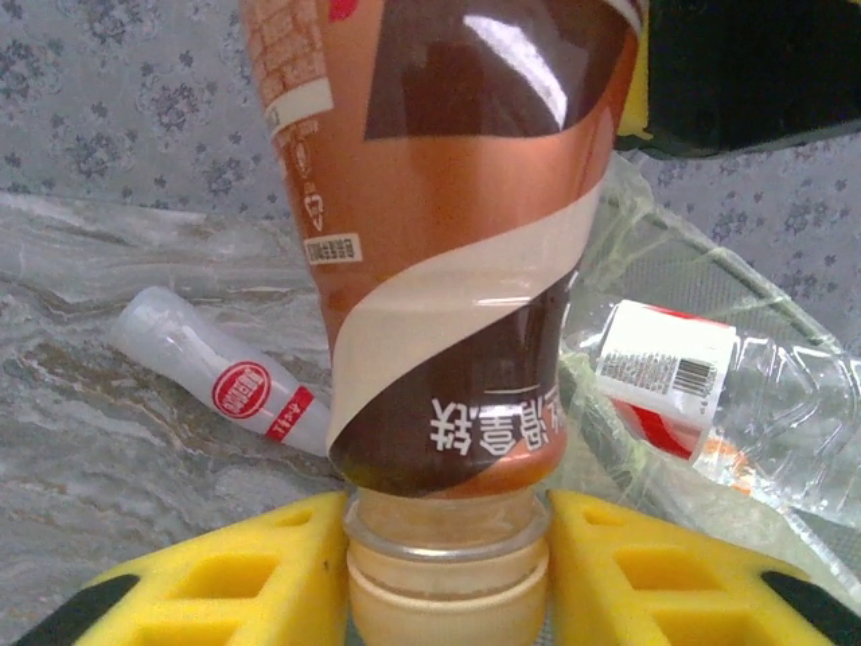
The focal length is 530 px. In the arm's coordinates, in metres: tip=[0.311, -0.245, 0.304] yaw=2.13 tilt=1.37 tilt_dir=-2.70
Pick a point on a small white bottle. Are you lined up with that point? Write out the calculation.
Small white bottle: pixel (222, 384)
Spot straight below the gripper: (444, 522)
Offset right in the picture ~ -0.048 m
Offset up in the picture ~ 0.212 m
Picture right, in the arm's axes = (cos(yaw), sin(yaw)) = (cos(2.13), sin(2.13)) = (-0.531, 0.848)
Picture up, in the arm's axes = (-sin(yaw), cos(yaw)) = (-0.848, -0.531)
Move = offset right * picture right + offset up * picture up = -0.048 * (-0.531, 0.848) + 0.212 * (-0.848, -0.531) = (-0.154, -0.153) m
Goal = tip + move = (0.311, -0.245) + (-0.154, -0.153) = (0.157, -0.398) m
Length of the move = sqrt((-0.154)**2 + (-0.153)**2) = 0.217 m
Lined up (within 0.02 m)? 0.217 >= 0.02, so no
